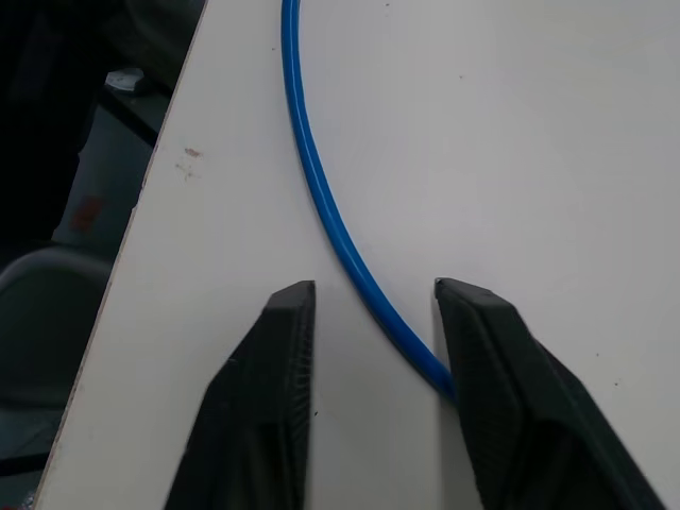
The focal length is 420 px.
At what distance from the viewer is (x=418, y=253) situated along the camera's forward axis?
114 mm

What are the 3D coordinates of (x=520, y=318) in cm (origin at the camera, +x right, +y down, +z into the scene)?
(3.2, 1.1, 7.3)

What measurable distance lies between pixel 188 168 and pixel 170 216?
1.6cm

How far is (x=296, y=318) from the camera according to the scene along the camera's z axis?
0.077 m

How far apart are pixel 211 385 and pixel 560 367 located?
0.181ft

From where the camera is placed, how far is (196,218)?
119mm

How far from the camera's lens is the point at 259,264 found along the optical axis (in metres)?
0.114

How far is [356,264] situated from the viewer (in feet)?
0.337

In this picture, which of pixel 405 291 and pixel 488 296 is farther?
pixel 405 291

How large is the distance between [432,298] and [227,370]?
59 millimetres

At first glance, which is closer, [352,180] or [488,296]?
[488,296]

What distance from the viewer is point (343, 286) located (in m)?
0.109

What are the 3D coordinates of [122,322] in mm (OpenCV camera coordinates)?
(-54, 18, 107)

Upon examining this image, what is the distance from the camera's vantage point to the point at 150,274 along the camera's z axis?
4.44 inches

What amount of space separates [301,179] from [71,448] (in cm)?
8.8

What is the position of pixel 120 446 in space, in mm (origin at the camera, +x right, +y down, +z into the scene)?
(-50, 46, 98)

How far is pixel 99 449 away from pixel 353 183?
0.093 m

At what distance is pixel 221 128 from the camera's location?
0.128 m

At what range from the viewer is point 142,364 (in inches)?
4.12
